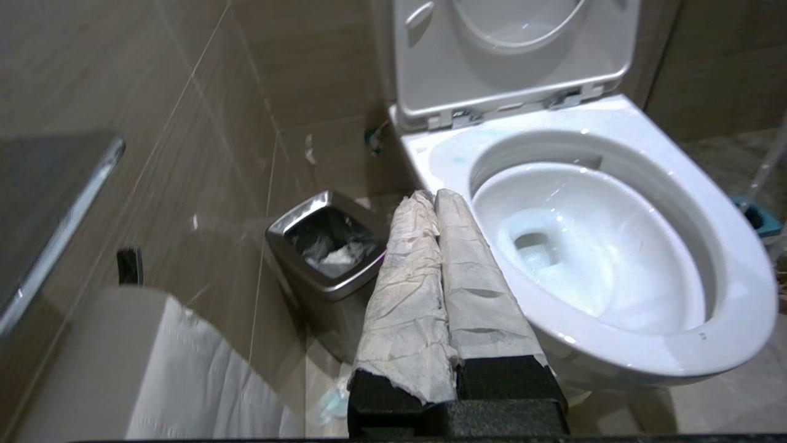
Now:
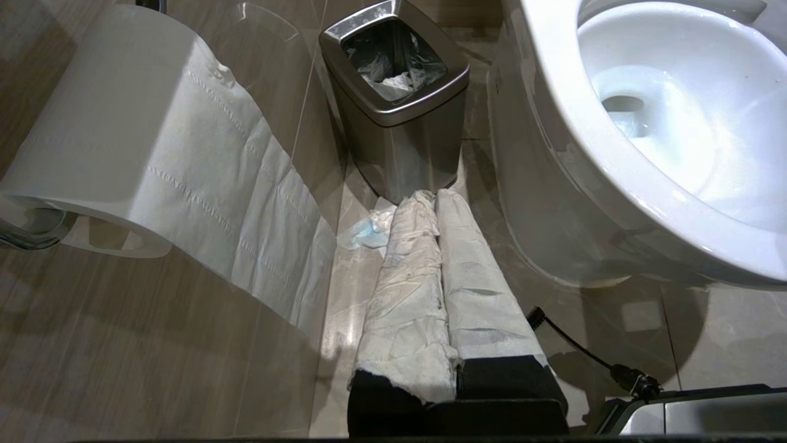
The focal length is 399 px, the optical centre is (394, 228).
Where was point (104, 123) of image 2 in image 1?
[96, 390]
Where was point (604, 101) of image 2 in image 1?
[515, 240]
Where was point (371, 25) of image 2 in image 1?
[309, 216]
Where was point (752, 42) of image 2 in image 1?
[605, 181]
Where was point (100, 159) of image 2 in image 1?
[92, 422]
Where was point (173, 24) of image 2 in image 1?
[149, 293]
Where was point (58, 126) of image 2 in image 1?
[56, 401]
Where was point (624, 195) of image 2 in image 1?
[541, 329]
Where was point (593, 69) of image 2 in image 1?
[499, 217]
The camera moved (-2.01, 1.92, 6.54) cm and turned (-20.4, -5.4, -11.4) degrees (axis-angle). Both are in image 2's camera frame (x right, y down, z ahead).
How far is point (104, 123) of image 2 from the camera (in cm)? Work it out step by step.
Match in image 1: (96, 390)
Lens distortion: small
Without the rotation = (96, 390) rotated by (20.4, 5.4, 11.4) degrees = (154, 185)
Shift in y = 185 − 123 = 62 px
Pixels from centre = 185 − 228 = -43 px
Depth = (focal length × move down − pixels from centre × move ahead) / shift = (399 × 1.92 − (-43) × 6.54) / 62 = (766.08 − (-281.22)) / 62 = 1047.3 / 62 = 16.9 cm
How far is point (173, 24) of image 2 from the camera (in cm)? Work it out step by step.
Match in image 1: (149, 293)
Lens distortion: small
Without the rotation = (149, 293) rotated by (20.4, 5.4, 11.4) degrees = (199, 105)
Shift in y = 105 − 24 = 81 px
Pixels from centre = 105 − 228 = -123 px
Depth = (focal length × move down − pixels from centre × move ahead) / shift = (399 × 1.92 − (-123) × 6.54) / 81 = (766.08 − (-804.42)) / 81 = 1570.5 / 81 = 19.4 cm
